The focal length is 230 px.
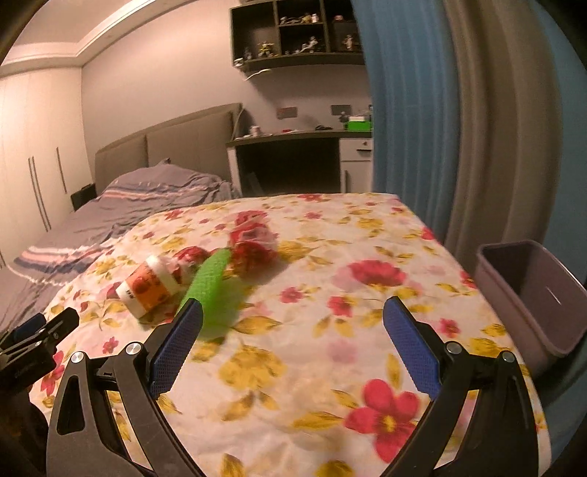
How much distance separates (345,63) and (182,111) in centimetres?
148.9

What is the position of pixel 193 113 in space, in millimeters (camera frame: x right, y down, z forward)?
(-875, -1117, 1640)

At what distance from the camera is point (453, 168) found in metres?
0.465

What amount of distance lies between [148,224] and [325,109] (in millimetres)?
1664

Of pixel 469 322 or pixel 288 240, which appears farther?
pixel 288 240

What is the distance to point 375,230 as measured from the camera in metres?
0.430

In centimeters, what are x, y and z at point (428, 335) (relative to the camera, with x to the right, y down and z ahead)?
(5.3, 3.7, 7.1)

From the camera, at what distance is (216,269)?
0.273 meters

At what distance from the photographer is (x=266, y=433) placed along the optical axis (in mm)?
136

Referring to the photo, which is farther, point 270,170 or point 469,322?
point 270,170

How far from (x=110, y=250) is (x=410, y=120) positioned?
1.073 metres

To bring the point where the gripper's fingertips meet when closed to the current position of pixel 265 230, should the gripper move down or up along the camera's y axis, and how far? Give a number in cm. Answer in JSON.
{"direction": "up", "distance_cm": 5.2}

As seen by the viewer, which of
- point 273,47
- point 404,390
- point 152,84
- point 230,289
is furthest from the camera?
point 152,84

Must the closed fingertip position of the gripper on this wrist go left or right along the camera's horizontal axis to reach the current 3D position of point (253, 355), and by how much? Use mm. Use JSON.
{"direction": "left", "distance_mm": 41}

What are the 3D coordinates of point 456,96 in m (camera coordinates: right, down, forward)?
(0.410, -0.359, 0.366)

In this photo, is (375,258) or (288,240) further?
(288,240)

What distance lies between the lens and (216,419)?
0.475 ft

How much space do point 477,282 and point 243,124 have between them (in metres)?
1.879

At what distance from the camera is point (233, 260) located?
1.018 ft

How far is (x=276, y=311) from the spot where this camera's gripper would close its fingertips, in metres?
0.149

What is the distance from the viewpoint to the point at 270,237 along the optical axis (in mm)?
351

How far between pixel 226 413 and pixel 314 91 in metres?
2.018

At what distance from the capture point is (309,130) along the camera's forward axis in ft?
5.772

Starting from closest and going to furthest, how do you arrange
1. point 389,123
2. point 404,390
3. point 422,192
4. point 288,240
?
1. point 404,390
2. point 288,240
3. point 422,192
4. point 389,123

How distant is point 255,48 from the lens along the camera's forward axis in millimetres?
1321

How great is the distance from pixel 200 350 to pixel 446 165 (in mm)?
664

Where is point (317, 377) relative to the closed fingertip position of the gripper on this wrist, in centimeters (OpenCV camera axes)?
(2.2, 9.2, 5.5)
